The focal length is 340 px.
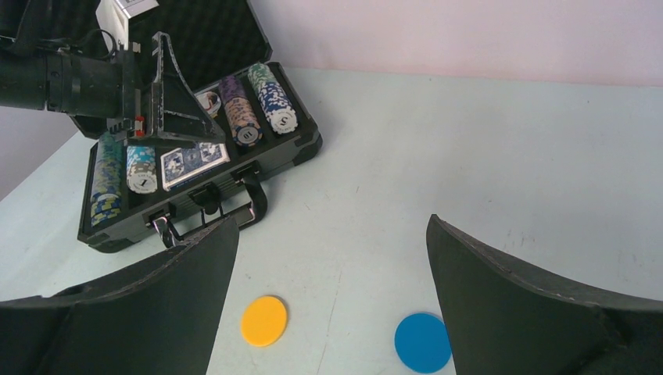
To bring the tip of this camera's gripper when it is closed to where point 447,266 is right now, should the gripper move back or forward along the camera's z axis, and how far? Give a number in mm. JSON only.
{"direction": "back", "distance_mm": 28}

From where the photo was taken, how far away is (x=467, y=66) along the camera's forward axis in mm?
500

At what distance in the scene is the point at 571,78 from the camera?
45.1cm

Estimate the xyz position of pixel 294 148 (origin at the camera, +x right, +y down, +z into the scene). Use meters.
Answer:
(-0.052, -0.052, 0.439)

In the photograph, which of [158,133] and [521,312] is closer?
[521,312]

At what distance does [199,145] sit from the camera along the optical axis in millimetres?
456

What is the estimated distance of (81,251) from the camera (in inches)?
18.71

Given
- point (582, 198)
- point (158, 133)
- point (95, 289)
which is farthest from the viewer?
point (582, 198)

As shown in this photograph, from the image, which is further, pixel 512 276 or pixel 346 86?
pixel 346 86

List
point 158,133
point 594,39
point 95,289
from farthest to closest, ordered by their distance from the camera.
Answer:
point 594,39
point 158,133
point 95,289

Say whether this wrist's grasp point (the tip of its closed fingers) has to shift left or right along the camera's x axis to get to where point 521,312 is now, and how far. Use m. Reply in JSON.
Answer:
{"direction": "right", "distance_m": 0.044}

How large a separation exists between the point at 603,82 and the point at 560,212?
8.80 inches

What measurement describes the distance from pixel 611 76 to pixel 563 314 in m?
0.509

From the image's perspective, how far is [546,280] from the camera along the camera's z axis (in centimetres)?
8.1

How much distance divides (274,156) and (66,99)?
21.8 centimetres

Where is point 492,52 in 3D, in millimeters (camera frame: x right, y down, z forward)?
(221, -189, 469)

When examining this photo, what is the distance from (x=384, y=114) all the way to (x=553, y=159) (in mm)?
224

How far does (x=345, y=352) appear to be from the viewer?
1.026ft

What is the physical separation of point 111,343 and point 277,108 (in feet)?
1.365

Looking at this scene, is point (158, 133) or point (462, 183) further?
point (462, 183)

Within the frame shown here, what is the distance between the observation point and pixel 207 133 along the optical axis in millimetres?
368

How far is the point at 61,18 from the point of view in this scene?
479 millimetres

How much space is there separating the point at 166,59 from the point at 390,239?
29.5 centimetres

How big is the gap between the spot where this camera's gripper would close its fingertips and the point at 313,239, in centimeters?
25.1

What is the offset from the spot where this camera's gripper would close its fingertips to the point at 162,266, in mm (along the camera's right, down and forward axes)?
(-45, 4, -59)

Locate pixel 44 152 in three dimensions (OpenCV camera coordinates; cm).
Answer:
(-61.4, -7.4, 70.8)

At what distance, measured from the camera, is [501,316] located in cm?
8.4
